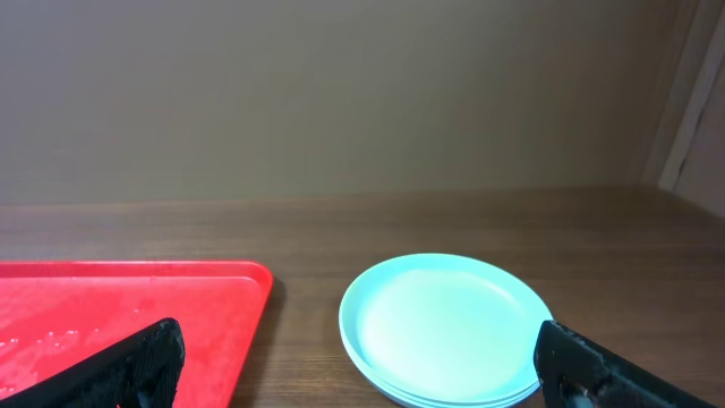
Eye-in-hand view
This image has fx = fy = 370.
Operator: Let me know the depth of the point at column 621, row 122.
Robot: roughly 58.5 centimeters
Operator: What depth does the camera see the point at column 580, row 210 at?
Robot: roughly 55.2 centimeters
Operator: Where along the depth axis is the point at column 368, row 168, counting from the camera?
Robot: roughly 61.1 centimeters
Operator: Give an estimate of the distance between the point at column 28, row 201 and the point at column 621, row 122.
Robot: roughly 99.8 centimeters
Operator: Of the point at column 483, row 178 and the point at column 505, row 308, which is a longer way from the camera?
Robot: the point at column 483, row 178
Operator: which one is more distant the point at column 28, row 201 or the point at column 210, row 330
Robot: the point at column 28, row 201
